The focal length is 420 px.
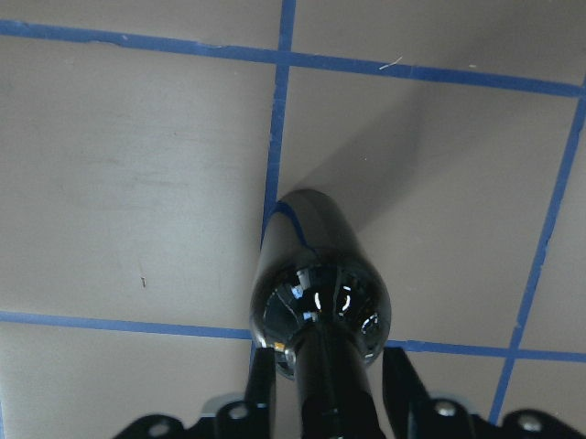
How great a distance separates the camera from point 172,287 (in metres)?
0.370

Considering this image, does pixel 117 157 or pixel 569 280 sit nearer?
pixel 117 157

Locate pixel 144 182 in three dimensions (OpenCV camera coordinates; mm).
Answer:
(-124, -29, 343)

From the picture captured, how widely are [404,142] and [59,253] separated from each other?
0.302 metres

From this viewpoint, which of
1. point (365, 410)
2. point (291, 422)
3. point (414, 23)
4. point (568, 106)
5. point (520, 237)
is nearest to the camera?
point (365, 410)

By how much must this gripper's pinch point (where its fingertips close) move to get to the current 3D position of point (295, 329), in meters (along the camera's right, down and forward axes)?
(-0.013, -0.009, 0.029)

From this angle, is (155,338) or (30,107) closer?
(30,107)

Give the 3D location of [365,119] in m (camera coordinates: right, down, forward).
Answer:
(0.054, -0.079, 0.335)

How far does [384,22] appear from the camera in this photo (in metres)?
0.315

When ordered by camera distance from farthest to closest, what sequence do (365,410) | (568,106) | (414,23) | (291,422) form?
1. (291,422)
2. (568,106)
3. (414,23)
4. (365,410)

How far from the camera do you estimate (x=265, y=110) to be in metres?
0.330

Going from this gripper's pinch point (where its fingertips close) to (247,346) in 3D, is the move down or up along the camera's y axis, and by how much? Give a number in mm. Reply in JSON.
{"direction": "down", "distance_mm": 59}

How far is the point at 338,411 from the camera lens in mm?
127

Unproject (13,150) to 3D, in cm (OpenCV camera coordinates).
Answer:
(-22.4, -5.4, 33.3)

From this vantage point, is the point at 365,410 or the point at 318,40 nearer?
the point at 365,410

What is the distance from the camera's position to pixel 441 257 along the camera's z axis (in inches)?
14.56

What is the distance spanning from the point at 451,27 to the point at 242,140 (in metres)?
0.180

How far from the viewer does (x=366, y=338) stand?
0.649 ft

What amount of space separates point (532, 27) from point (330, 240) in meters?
0.241

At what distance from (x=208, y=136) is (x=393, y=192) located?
0.157 metres

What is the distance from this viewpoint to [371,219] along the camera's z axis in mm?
358

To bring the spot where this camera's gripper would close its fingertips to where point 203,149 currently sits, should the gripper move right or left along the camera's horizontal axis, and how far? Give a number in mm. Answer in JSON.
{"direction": "left", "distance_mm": 86}

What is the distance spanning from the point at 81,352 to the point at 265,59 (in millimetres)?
304

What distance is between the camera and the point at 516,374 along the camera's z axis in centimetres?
40.7

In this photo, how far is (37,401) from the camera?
399 millimetres

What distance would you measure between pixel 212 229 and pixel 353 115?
0.486 ft

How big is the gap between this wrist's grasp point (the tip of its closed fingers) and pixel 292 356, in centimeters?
2.5
